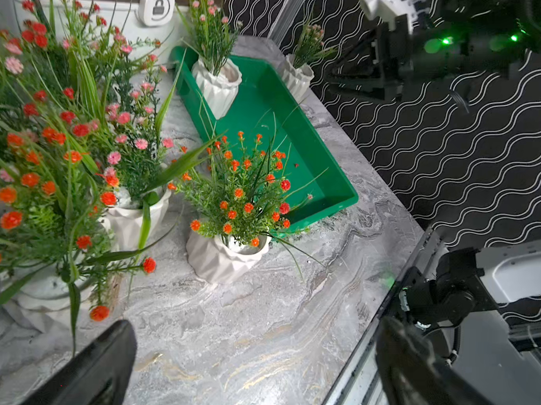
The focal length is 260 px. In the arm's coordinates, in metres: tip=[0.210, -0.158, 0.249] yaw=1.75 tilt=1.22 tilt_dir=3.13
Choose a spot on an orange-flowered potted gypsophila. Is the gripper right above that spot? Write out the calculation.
Orange-flowered potted gypsophila: at (237, 196)
Going straight down, the gripper lands at: (144, 394)
Error right in the picture ≈ 0.023 m
Error up in the picture ≈ 0.130 m
Picture right, in the arm's axes = (cos(yaw), sin(yaw)) = (cos(1.75), sin(1.75)) = (-0.178, 0.984)
Picture up, in the arm's axes = (-sin(yaw), cos(yaw)) = (-0.984, -0.178)
Move = error right * picture right + error up * picture up = 0.023 * (-0.178, 0.984) + 0.130 * (-0.984, -0.178) = (-0.132, -0.001) m
Target = tip + move = (0.210, -0.158) + (-0.132, -0.001) = (0.078, -0.159) m
Length of the move = sqrt((-0.132)^2 + (-0.001)^2) = 0.132 m
Lined up (within 0.02 m)? 0.132 >= 0.02, so no
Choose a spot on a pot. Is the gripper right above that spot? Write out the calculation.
Pot: at (219, 87)
Going straight down, the gripper lands at: (144, 394)
Error right in the picture ≈ 0.003 m
Error up in the picture ≈ 0.397 m
Picture right, in the arm's axes = (cos(yaw), sin(yaw)) = (cos(1.75), sin(1.75)) = (-0.178, 0.984)
Picture up, in the arm's axes = (-sin(yaw), cos(yaw)) = (-0.984, -0.178)
Move = error right * picture right + error up * picture up = 0.003 * (-0.178, 0.984) + 0.397 * (-0.984, -0.178) = (-0.391, -0.068) m
Target = tip + move = (0.210, -0.158) + (-0.391, -0.068) = (-0.181, -0.226) m
Length of the move = sqrt((-0.391)^2 + (-0.068)^2) = 0.397 m
Lined up (within 0.02 m)? 0.397 >= 0.02, so no
